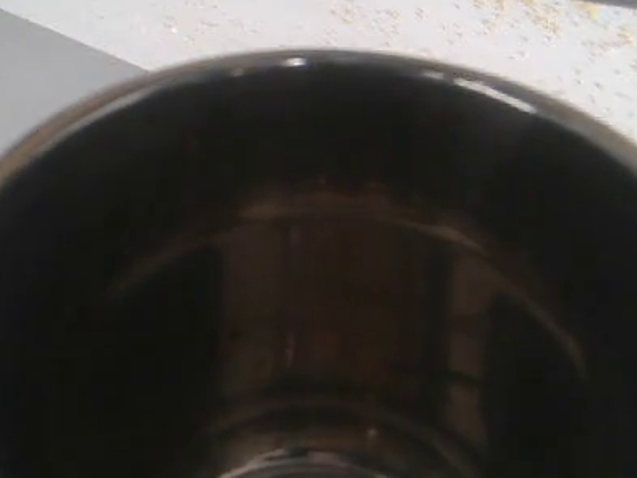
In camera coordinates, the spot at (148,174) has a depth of 10.4 cm.
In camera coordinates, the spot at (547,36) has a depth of 28.6 cm.
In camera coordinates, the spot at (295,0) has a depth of 33.7 cm.
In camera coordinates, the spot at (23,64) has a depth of 75.7 cm.
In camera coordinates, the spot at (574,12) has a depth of 26.6 cm.
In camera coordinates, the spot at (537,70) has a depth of 31.2 cm.
